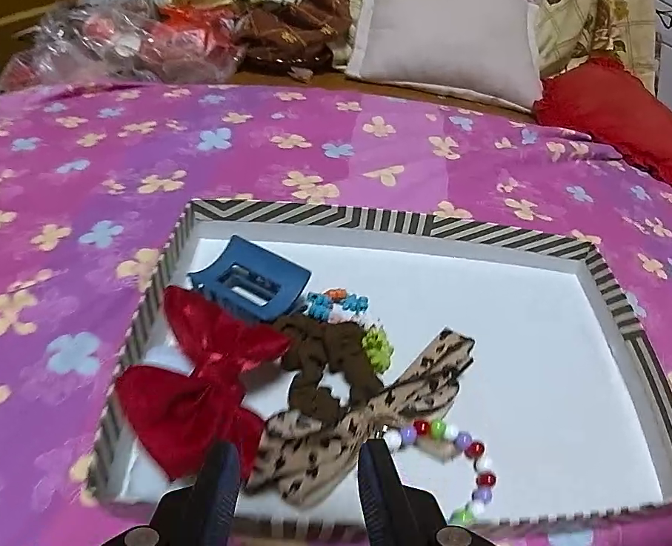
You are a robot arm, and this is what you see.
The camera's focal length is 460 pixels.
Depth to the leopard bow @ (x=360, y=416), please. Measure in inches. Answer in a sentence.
It's 8.7 inches away.

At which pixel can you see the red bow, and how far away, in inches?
(x=204, y=387), 7.4 inches

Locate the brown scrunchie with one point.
(x=315, y=369)

